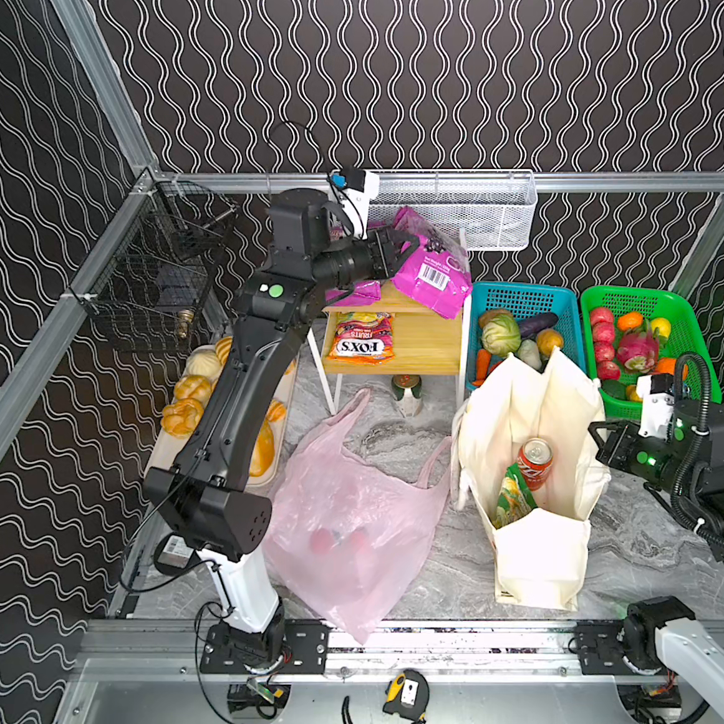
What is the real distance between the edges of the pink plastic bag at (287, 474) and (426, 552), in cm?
29.9
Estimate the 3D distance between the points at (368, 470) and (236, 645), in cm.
36.0
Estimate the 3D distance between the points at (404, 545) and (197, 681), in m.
0.378
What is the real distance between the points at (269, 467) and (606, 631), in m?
0.687
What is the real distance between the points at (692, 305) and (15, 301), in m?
1.320
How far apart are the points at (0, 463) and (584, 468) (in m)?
0.776
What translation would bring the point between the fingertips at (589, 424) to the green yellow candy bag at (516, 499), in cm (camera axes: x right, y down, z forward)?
-9.5, 14.3, 9.4
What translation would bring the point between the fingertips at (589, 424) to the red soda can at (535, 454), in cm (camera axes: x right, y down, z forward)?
-5.0, 7.1, 13.2
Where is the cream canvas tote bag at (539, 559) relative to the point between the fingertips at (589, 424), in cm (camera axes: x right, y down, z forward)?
-9.5, 18.4, -6.5
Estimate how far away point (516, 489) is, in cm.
84.0
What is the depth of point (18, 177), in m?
0.634
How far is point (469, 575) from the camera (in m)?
0.838
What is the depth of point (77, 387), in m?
0.744
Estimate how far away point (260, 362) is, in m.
0.491
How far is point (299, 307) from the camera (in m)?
0.519
